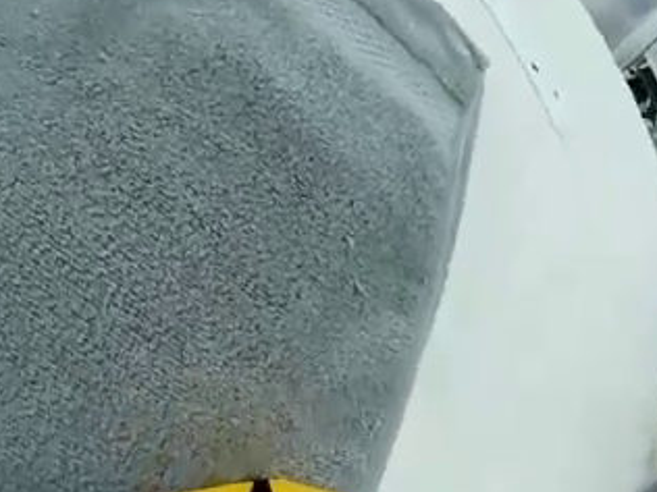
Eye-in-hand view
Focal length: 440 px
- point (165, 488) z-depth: 92 millimeters
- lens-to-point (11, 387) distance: 79 millimeters
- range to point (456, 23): 241 millimeters
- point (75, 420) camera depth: 85 millimeters
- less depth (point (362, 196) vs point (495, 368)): point (362, 196)
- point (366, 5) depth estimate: 191 millimeters
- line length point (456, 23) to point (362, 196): 168 millimeters
